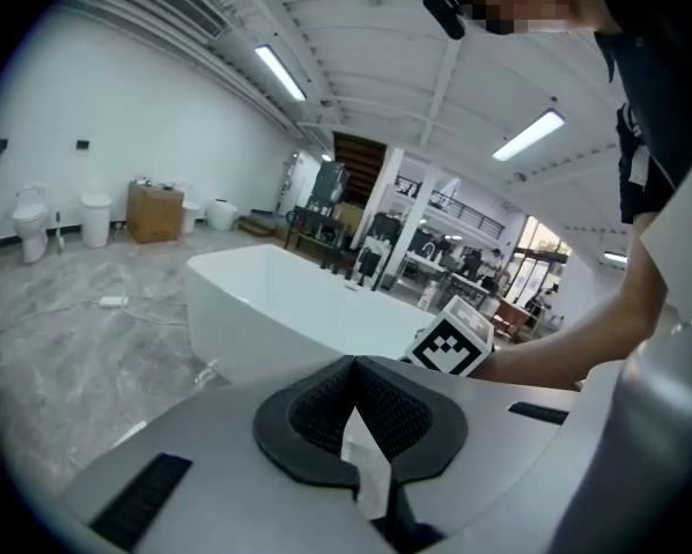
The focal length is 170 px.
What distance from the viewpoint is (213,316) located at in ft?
2.130

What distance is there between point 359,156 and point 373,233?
2082mm

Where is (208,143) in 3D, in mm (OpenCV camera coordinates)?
(-2331, -2211, 2034)

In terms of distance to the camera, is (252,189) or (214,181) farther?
(252,189)

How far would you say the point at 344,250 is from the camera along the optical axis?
11.331ft

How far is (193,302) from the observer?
666 mm

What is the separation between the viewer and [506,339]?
107.25 inches

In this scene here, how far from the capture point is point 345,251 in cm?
345.5

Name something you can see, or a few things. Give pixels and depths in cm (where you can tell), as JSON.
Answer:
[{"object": "bare forearm", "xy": [553, 352]}, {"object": "cardboard box", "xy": [156, 212]}, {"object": "white bathtub", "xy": [282, 305], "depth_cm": 126.5}, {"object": "grey marbled floor", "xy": [67, 335]}]

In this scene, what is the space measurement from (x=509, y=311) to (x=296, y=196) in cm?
631.9

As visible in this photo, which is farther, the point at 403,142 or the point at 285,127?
the point at 285,127

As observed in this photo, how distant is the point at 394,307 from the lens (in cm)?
111.3

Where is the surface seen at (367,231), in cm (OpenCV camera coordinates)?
(43.8, -92.6, 347.4)

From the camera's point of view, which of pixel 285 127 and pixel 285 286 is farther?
pixel 285 127

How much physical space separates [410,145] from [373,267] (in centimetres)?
240.5

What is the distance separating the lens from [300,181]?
4863 millimetres

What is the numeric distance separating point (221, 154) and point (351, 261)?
3.221 m

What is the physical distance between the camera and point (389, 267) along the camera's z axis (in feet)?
10.542
